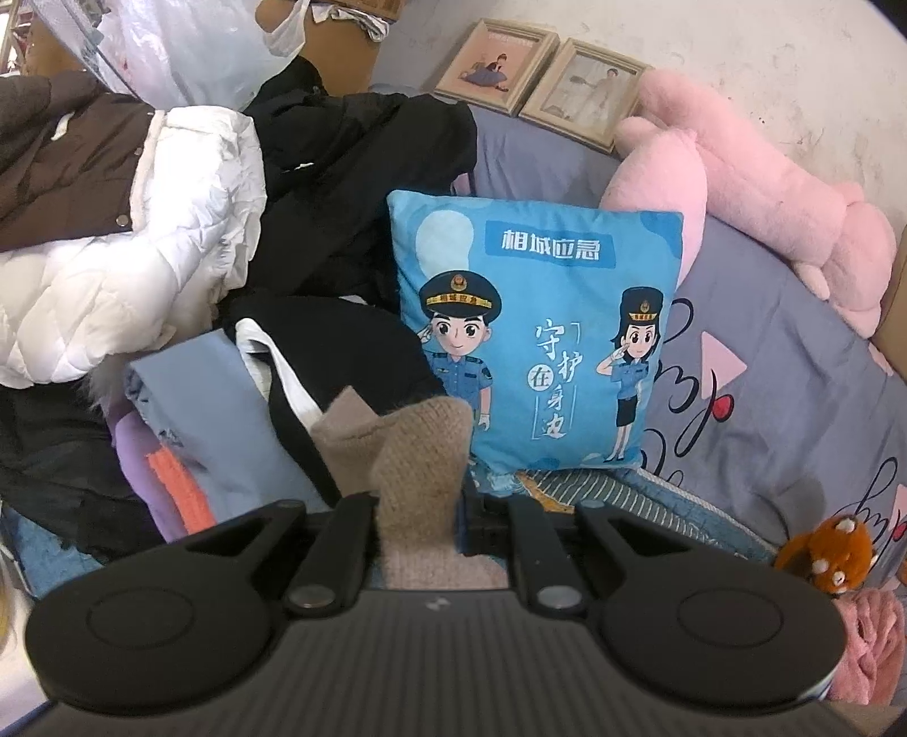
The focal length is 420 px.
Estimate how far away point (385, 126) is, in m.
0.547
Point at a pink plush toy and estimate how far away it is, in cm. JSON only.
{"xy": [754, 187], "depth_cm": 51.5}
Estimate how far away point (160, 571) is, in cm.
5.4
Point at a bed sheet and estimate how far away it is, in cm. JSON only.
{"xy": [766, 409], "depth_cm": 57.2}
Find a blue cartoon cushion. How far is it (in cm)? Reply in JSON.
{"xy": [539, 335], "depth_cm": 51.8}
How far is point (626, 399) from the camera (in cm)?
57.6
